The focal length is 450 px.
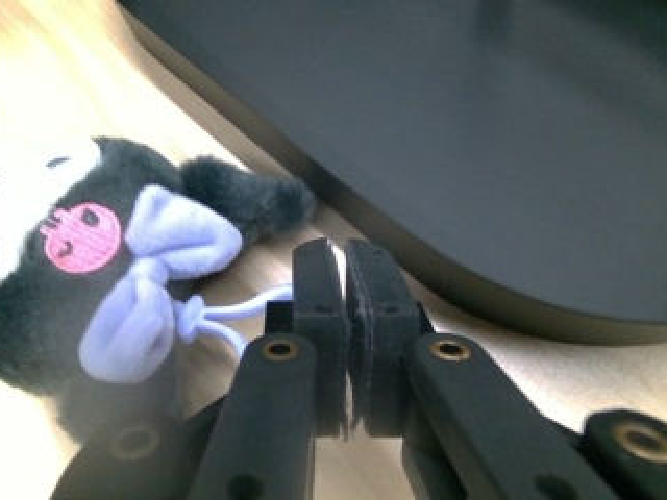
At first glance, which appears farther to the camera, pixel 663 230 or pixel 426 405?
pixel 663 230

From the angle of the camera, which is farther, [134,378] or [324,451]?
[324,451]

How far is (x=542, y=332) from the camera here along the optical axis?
0.421ft

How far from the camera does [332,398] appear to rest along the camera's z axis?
0.078 meters

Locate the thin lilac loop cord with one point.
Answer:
(246,307)

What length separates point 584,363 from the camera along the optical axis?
13.1cm

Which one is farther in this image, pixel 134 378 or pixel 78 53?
pixel 78 53

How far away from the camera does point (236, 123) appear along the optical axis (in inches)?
6.56

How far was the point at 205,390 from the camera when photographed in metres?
0.135

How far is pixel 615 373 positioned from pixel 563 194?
0.181ft

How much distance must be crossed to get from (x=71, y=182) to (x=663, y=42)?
7.79 inches

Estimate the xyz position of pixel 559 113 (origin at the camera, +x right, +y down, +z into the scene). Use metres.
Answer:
(0.077, -0.047, 0.161)

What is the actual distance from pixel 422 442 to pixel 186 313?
69 mm

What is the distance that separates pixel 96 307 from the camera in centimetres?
10.2

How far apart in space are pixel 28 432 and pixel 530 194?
17.7 cm

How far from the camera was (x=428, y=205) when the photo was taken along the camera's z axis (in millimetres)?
151

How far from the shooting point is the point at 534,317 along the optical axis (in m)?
0.120

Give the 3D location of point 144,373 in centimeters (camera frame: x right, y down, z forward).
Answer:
(-4.3, 2.8, 9.9)
